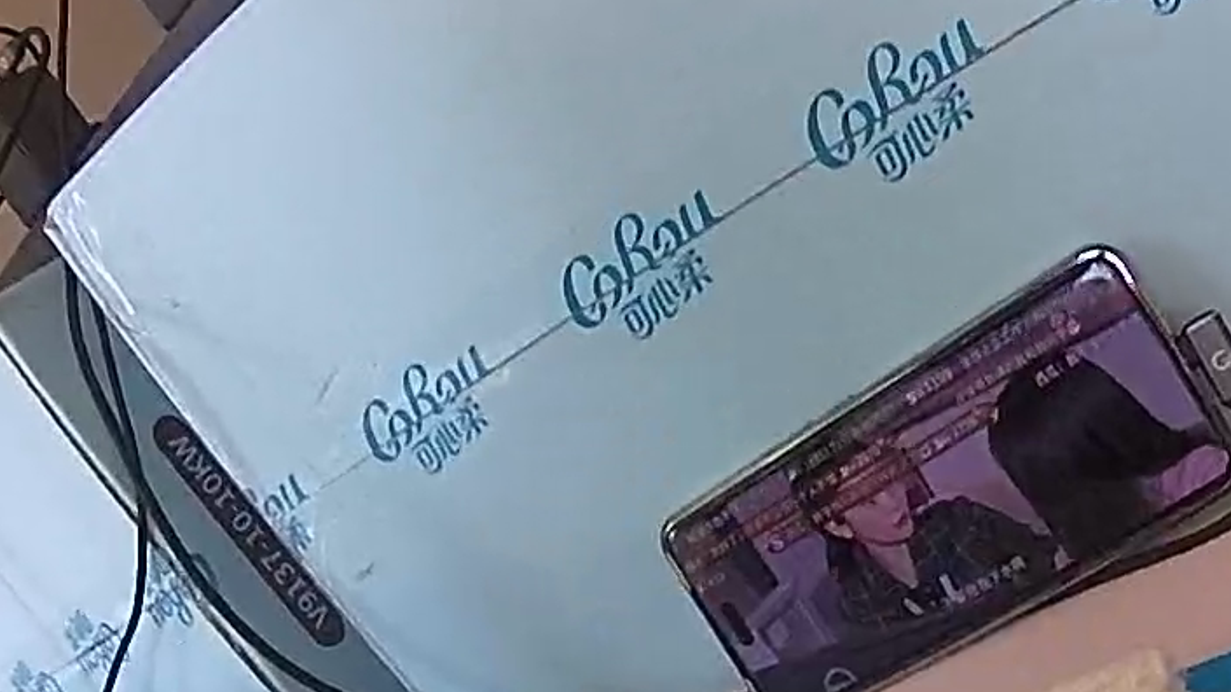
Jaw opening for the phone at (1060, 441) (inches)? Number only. 3
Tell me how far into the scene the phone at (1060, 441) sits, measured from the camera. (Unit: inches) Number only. 14
